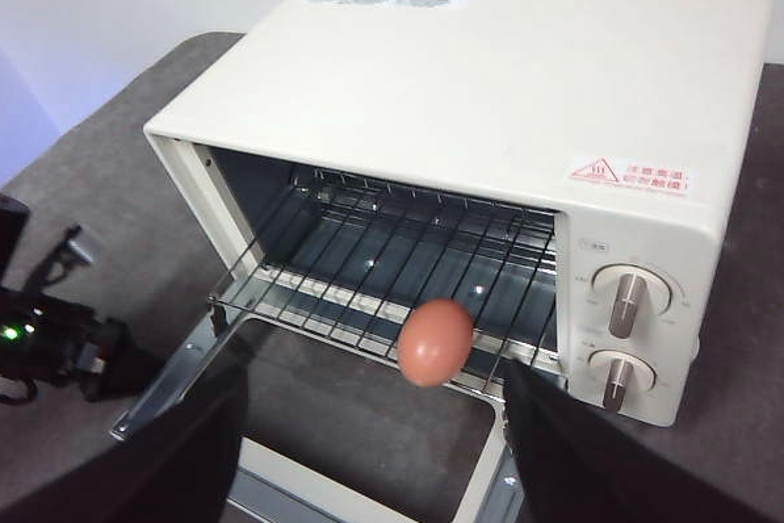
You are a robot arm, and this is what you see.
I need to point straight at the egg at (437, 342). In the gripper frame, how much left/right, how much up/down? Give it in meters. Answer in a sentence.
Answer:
Aligning the claw with the egg at (437, 342) in gripper coordinates takes 0.039 metres right and 0.122 metres down.
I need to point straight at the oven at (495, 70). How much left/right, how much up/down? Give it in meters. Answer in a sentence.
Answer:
Before approaching the oven at (495, 70), the arm must first move 0.075 metres right and 0.036 metres up.
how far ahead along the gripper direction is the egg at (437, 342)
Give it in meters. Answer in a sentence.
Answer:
To be level with the egg at (437, 342), the gripper must still advance 0.217 metres.
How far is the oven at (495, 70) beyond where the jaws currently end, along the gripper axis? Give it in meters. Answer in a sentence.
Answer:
In the pointing direction, the distance still to close between the jaws and the oven at (495, 70) is 0.277 metres.
